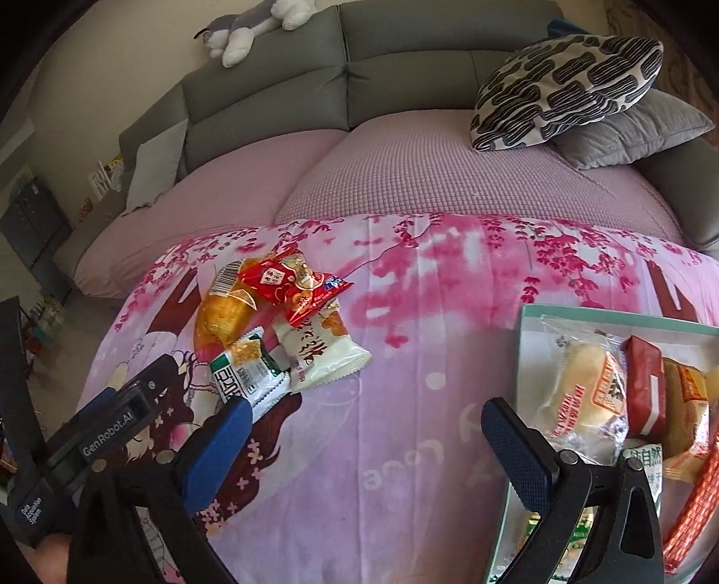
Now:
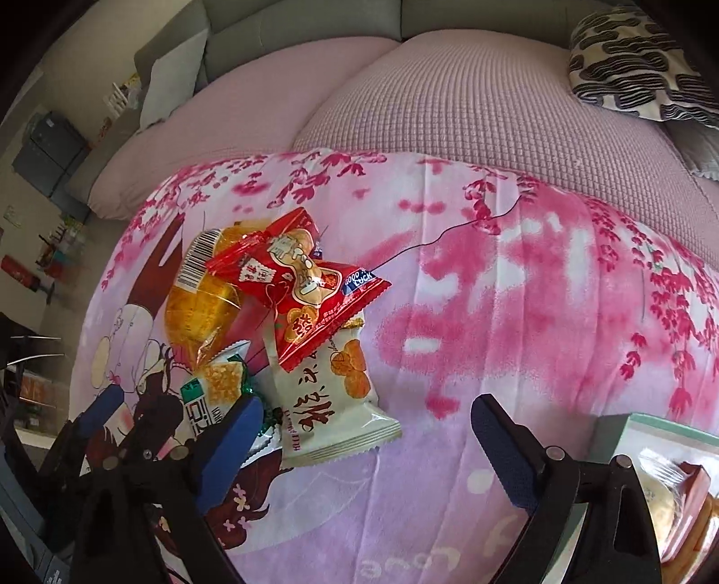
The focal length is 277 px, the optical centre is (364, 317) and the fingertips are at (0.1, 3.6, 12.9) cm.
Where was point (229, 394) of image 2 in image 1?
[251, 356]
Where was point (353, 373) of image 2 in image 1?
[336, 324]
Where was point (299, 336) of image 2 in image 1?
[301, 307]
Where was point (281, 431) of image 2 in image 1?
[290, 374]
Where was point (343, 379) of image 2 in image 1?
[330, 329]
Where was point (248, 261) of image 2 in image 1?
[267, 269]
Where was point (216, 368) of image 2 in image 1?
[240, 345]
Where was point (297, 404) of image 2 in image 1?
[301, 350]
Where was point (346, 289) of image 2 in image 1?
[327, 286]
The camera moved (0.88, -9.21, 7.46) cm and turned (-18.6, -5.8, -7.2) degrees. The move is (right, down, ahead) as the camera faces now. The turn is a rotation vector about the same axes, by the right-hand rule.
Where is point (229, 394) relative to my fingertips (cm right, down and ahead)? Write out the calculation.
Same point in image 1: (251, 356)
Lens distortion: large, but it has little effect on this depth
Without the rotation = (251, 356) rotated by (18.6, 5.8, 7.2) degrees = (283, 253)
Shift in y = 253 - 394 = -141 px
Pixels from centre = 253 - 317 = -64 px
Depth = (focal length × move down - pixels from centre × move ahead) / shift = (277 × (-9.21) - (-64) × 7.46) / (-141) = (-2551.17 - (-477.44)) / (-141) = -2073.73 / (-141) = 14.7 cm
Right of the camera ≈ -8.1 cm
Down from the camera ≈ 4.6 cm
From the fingertips = (right, down, depth) - fingertips = (-8.1, 4.6, 14.7) - (0.1, 3.6, 12.9) = (-8.2, 1.0, 1.8) cm
If I closed now, would that point be between the fingertips? no
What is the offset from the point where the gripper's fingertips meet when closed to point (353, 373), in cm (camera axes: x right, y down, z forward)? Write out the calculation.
Same point in image 1: (336, 324)
Lens distortion: small
Without the rotation = (336, 324) rotated by (18.6, 5.8, 7.2) degrees = (369, 230)
Shift in y = 230 - 373 = -143 px
Pixels from centre = 230 - 317 = -87 px
Depth = (focal length × move down - pixels from centre × move ahead) / shift = (277 × (-9.21) - (-87) × 7.46) / (-143) = (-2551.17 - (-649.02)) / (-143) = -1902.15 / (-143) = 13.3 cm
Right of the camera = (x - centre x) × depth / focal length = (353 - 364) × 13.3 / 277 = -0.5 cm
Down from the camera = (y - centre y) × depth / focal length = (373 - 317) × 13.3 / 277 = 2.7 cm
From the fingertips = (right, down, depth) - fingertips = (-0.5, 2.7, 13.3) - (0.1, 3.6, 12.9) = (-0.6, -0.9, 0.4) cm
If I closed now, would that point be between the fingertips? maybe
